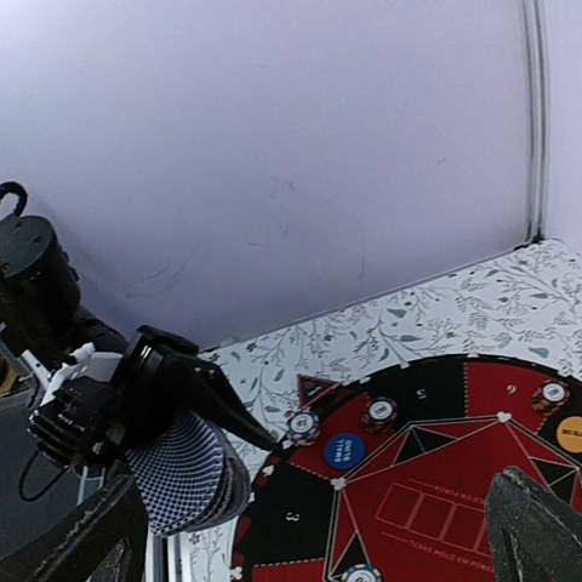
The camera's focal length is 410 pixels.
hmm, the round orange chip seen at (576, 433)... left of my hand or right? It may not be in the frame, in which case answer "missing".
right
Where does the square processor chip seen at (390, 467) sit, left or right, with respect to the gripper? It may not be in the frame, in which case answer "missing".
missing
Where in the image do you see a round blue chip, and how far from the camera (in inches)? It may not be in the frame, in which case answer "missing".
(346, 451), 18 in
